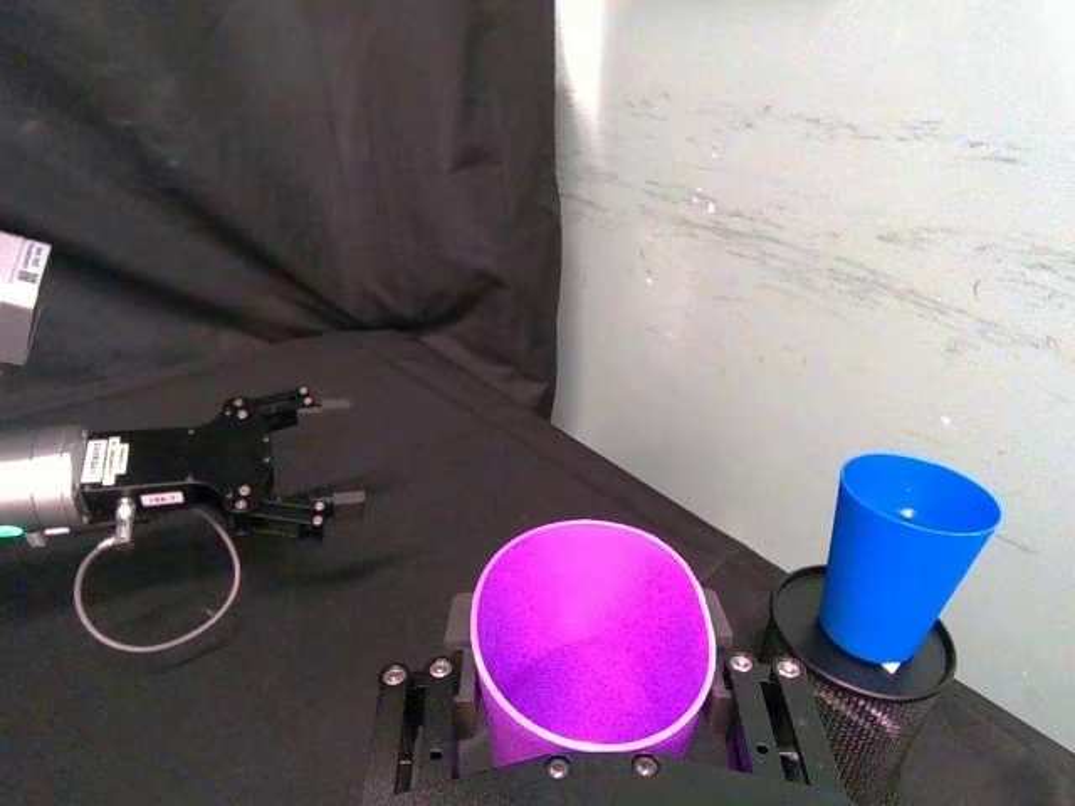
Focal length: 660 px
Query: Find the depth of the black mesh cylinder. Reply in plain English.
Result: Seen from the camera, the black mesh cylinder lies at a depth of 291 mm.
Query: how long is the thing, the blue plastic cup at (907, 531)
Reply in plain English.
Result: The real-world length of the blue plastic cup at (907, 531) comes to approximately 95 mm.
